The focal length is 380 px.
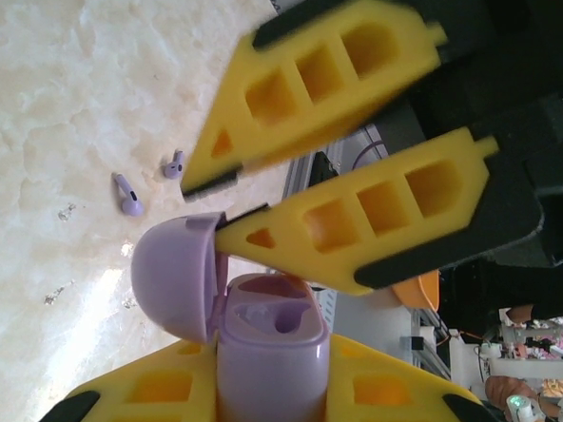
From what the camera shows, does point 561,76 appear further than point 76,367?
No

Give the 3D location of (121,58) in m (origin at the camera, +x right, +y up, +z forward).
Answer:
(-0.129, 0.123, 0.297)

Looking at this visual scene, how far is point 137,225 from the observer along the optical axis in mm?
283

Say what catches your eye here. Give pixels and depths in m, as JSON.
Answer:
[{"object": "earbud", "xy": [130, 204], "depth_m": 0.271}]

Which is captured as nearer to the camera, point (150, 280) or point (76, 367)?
point (150, 280)

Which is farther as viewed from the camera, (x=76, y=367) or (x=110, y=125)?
(x=110, y=125)

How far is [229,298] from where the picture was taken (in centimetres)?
7.5

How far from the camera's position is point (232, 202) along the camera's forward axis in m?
0.385

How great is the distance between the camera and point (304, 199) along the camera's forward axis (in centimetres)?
8.1

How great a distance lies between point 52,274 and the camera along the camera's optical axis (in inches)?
8.83

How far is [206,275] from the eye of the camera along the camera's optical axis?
7.1cm

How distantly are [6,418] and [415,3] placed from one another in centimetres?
25.9

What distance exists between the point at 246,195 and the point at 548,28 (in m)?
0.344

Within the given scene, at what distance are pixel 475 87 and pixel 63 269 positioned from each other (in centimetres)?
24.0

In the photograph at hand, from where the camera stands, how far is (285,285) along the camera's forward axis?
0.275ft

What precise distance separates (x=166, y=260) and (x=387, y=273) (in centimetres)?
4.6

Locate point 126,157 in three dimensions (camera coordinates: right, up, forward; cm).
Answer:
(-12.0, 4.2, 28.5)

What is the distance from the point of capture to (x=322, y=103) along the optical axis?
0.081m
